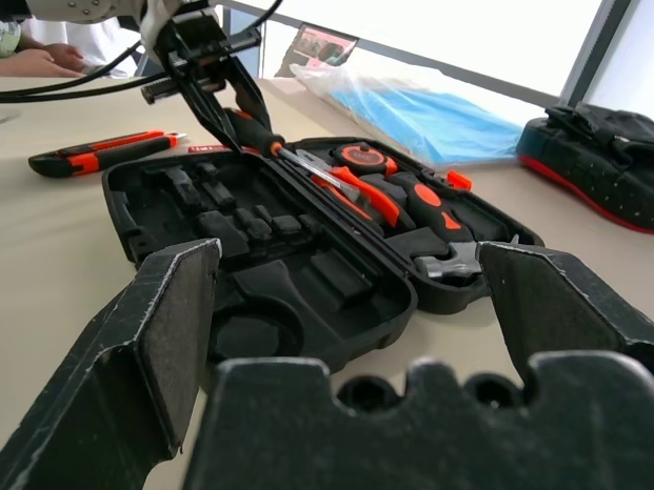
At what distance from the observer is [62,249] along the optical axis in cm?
28.3

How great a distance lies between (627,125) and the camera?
20.07 inches

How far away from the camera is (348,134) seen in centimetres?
56.6

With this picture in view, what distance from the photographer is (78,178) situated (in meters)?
0.37

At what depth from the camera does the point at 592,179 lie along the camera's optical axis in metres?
0.47

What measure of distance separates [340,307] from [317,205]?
96 millimetres

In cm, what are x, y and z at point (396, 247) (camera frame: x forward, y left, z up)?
(30.2, -5.0, -0.1)

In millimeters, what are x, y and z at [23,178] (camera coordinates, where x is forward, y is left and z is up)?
(355, 263, 58)

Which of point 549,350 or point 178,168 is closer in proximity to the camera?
point 549,350

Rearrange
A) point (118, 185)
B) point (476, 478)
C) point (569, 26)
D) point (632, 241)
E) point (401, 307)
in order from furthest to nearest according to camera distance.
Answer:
point (569, 26) > point (632, 241) > point (118, 185) > point (401, 307) > point (476, 478)

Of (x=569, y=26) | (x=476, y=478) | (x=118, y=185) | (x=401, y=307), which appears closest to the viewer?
(x=476, y=478)

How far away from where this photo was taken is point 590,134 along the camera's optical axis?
0.49 m

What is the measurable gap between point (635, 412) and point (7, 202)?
399 millimetres

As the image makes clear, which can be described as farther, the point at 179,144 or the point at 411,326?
the point at 179,144

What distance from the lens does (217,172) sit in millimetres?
362

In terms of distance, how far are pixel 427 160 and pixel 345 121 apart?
6.27 inches

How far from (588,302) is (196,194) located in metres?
0.30

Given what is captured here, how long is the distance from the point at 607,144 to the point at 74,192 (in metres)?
0.55

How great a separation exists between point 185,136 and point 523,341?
461 millimetres

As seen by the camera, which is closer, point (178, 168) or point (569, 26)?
point (178, 168)

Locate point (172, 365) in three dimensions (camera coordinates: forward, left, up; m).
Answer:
(0.068, 0.025, -0.020)

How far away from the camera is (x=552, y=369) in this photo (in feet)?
0.17

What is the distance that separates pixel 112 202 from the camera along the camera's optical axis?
0.942ft
